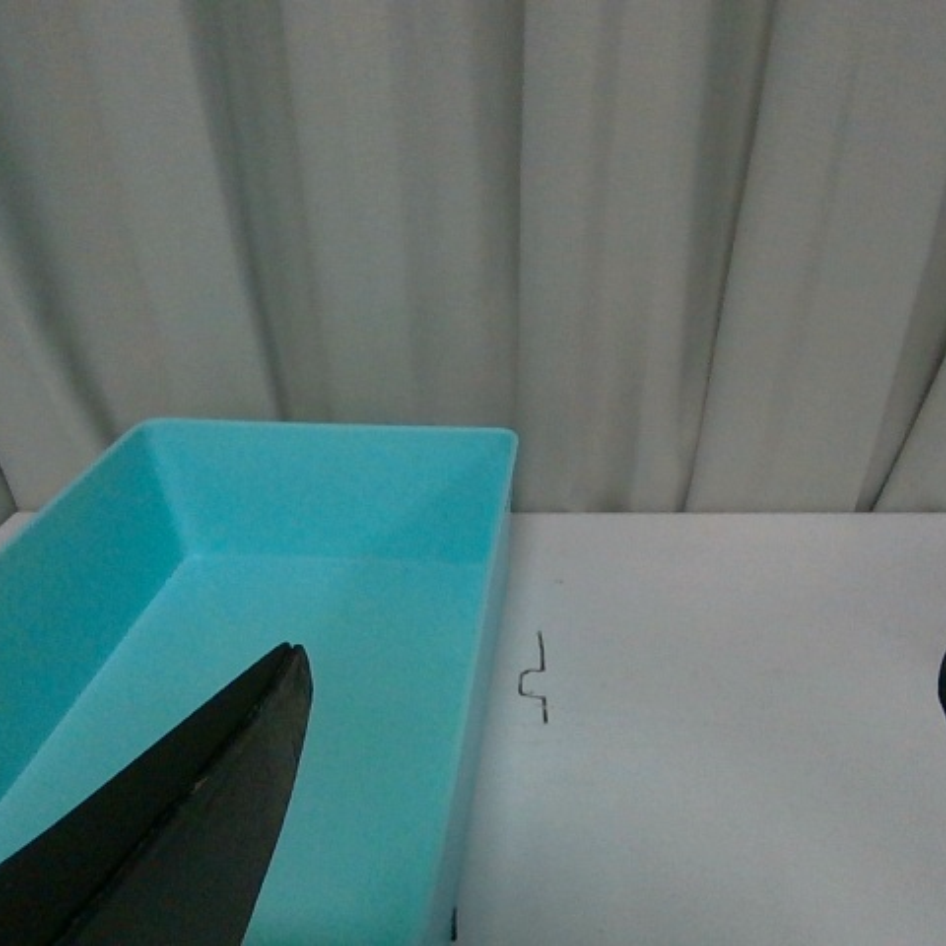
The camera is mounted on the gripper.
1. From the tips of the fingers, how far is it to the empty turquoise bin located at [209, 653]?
Approx. 16.6 inches
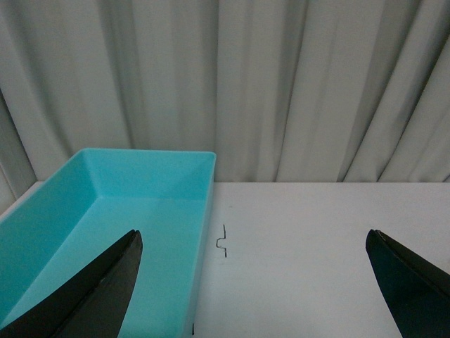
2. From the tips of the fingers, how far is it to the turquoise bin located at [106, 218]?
Approx. 17.6 inches
